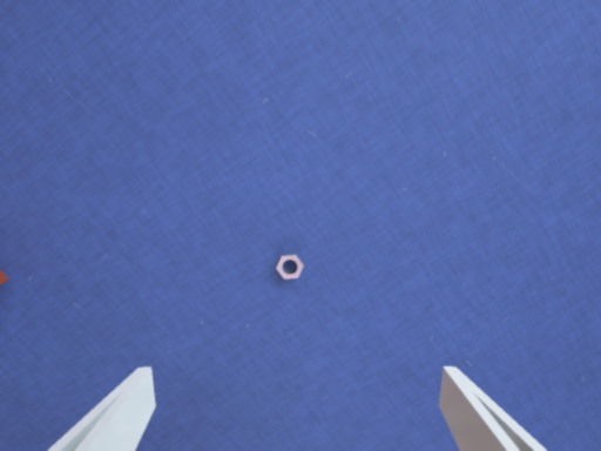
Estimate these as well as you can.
The horizontal offset in the image from the tool tip to the nut is 4 mm to the left.
With respect to the gripper tips, the lateral displacement of the point at (258, 146) is 20 mm to the left.
Measured from the fingertips, the point at (129, 114) is 158 mm away.
Lining the jaws up with the point at (589, 226) requires a translation of 159 mm to the right and 11 mm up.
The approach-axis offset between the TCP and the nut is 107 mm.
Looking down the gripper's axis, the fingertips are behind the point at (258, 146) by 114 mm.
